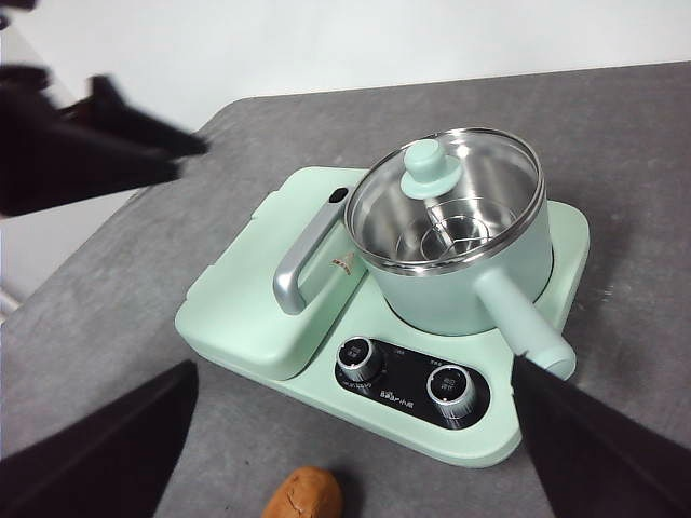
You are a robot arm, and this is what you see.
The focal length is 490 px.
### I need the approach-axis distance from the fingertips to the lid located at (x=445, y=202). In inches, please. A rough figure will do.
Around 11 inches to go.

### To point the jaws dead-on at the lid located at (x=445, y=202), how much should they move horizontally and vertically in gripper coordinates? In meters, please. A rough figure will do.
Shift 0.07 meters to the right and 0.03 meters down.

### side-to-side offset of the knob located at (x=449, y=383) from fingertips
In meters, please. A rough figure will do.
It's 0.07 meters to the right.

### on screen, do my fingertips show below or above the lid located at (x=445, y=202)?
In the 2D image, the fingertips are below the lid located at (x=445, y=202).

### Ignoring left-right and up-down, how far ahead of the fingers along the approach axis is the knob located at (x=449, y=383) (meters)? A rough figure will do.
Approximately 0.19 meters.

